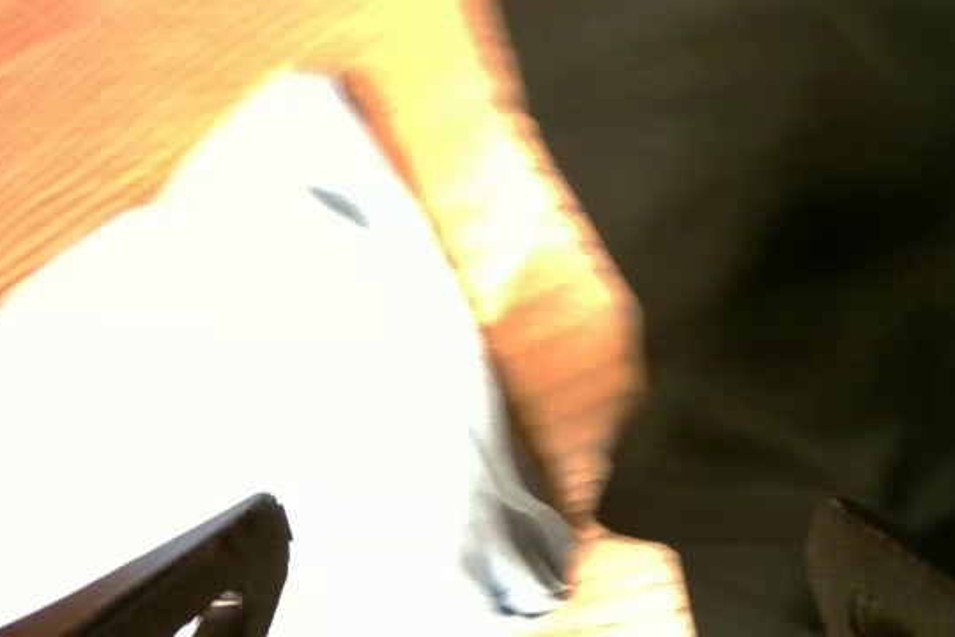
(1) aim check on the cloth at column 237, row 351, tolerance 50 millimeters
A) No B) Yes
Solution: A)
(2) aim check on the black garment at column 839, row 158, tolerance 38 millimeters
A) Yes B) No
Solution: B)
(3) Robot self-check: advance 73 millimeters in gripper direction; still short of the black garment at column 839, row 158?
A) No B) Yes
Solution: A)
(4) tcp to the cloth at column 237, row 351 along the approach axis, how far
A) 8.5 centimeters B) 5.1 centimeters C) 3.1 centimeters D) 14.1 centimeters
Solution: A)
